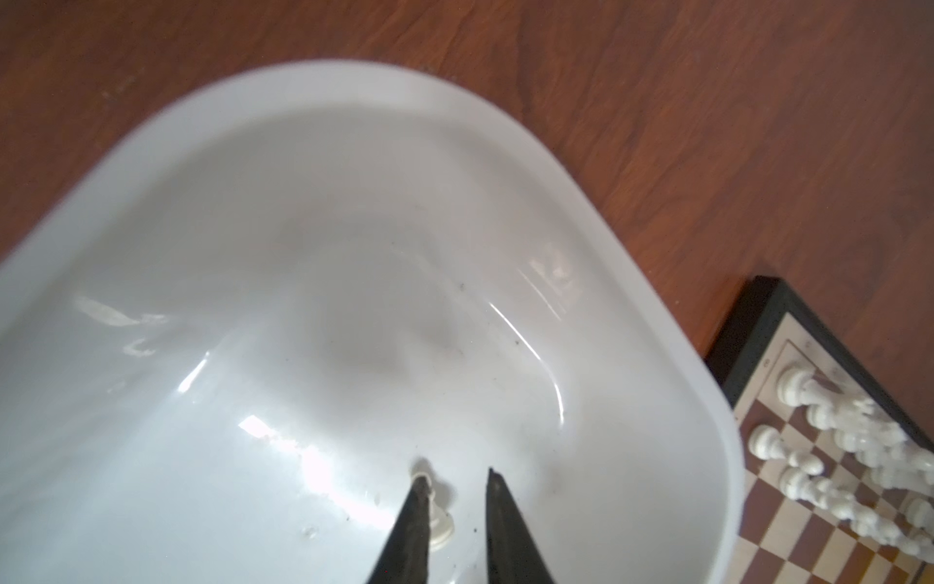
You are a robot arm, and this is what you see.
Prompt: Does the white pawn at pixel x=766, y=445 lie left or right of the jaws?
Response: right

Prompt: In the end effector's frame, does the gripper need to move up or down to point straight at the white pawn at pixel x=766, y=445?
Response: down

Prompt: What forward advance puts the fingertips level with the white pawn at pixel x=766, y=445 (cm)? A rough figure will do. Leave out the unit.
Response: 5

